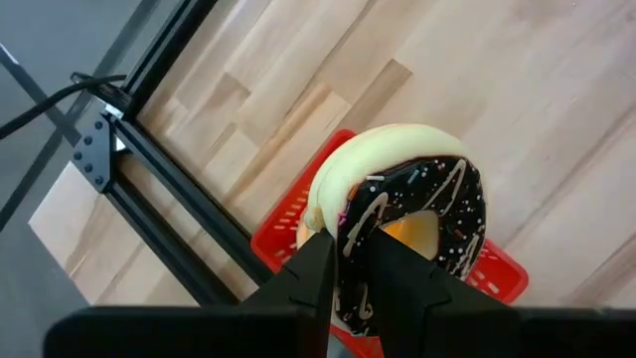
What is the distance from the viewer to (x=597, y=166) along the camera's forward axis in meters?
0.232

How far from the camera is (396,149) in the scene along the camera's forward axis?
0.315 ft

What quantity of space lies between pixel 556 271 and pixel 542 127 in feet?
0.355

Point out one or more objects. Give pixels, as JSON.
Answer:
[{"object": "chocolate-iced donut", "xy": [403, 224]}, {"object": "red basket", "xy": [297, 234]}]

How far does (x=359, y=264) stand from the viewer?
9.7cm

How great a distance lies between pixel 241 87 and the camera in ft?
1.029

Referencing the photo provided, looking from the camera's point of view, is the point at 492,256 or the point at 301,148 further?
the point at 301,148

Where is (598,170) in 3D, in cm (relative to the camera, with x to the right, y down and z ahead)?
(20.2, -0.8, 23.2)

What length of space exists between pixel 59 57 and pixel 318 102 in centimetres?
161.2

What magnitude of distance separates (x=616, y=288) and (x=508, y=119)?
0.141 metres

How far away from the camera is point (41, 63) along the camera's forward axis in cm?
138.9

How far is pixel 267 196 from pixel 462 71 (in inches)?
7.83

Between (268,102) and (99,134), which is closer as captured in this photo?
(268,102)

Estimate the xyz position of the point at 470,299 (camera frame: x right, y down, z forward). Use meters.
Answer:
(0.028, 0.022, 0.060)

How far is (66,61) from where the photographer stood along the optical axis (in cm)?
134.7

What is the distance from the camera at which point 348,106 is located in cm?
28.4

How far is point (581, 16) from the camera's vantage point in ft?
0.787

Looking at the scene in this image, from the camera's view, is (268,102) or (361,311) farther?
(268,102)
